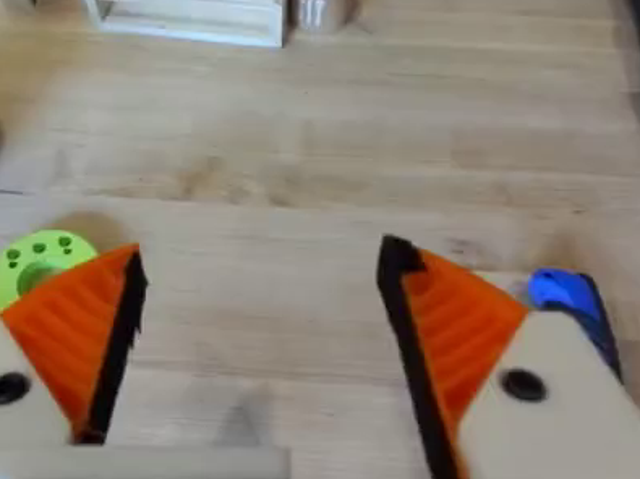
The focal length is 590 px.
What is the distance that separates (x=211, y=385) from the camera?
40.2 cm

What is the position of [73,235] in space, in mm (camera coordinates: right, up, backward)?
(-180, 3, -417)

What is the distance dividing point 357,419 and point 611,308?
0.203m

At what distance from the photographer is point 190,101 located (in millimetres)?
500

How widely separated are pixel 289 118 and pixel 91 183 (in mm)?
172

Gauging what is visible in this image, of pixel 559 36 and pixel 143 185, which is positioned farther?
pixel 559 36

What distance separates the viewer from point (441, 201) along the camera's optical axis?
1.572ft

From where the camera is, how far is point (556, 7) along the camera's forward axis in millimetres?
580

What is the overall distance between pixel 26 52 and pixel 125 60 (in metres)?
0.092

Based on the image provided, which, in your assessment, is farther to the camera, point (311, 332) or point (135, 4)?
point (135, 4)

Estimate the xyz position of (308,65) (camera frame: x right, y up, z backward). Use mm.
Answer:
(-11, 156, -528)

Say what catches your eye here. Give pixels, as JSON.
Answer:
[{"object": "blue screwdriver", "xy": [576, 311]}]

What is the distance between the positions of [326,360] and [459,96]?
26.1 centimetres

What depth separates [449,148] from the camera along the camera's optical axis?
502 millimetres

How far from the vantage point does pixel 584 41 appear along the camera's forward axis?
1.849ft

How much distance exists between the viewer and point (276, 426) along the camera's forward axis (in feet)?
1.298

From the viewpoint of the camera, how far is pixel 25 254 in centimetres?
40.6

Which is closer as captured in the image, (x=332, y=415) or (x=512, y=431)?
(x=512, y=431)
